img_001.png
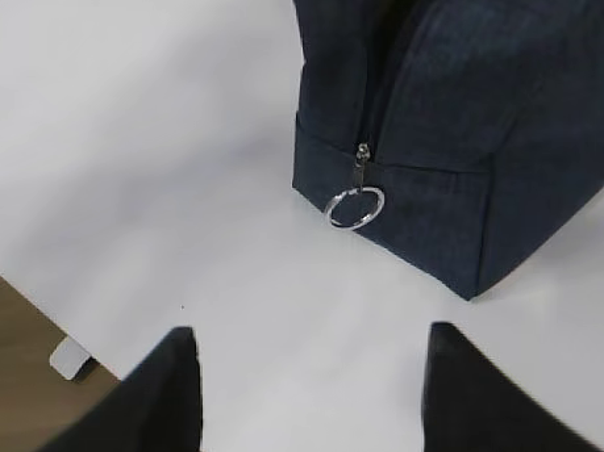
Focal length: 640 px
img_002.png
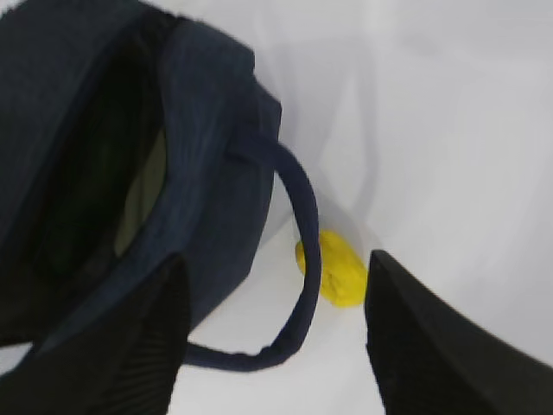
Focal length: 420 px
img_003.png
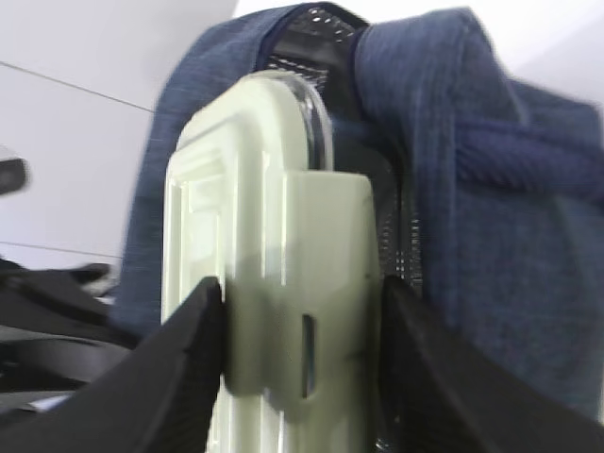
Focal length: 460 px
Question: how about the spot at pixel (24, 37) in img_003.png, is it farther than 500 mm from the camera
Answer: yes

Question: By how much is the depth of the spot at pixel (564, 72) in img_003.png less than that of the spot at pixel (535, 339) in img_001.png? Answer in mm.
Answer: 47 mm

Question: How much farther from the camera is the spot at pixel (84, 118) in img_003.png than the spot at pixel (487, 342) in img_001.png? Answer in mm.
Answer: 600 mm

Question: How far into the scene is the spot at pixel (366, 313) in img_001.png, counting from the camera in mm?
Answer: 347 mm

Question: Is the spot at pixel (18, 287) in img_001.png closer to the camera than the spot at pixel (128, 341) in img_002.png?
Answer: no

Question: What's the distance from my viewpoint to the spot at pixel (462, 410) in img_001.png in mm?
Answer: 92 mm

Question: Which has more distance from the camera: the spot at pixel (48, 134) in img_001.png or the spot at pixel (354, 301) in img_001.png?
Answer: the spot at pixel (48, 134) in img_001.png

